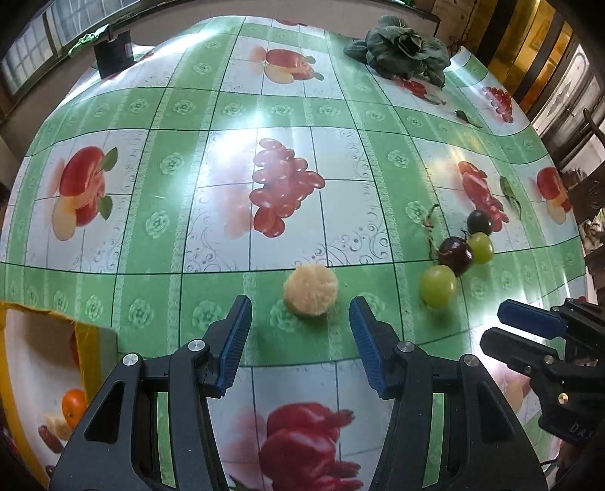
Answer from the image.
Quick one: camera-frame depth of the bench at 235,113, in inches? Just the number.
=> 7.7
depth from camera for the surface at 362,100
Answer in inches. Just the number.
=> 8.9
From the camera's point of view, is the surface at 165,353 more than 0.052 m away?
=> Yes.
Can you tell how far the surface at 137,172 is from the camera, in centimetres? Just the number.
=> 15.8
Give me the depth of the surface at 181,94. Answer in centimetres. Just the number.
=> 18.1
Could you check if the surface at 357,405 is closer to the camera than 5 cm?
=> No.
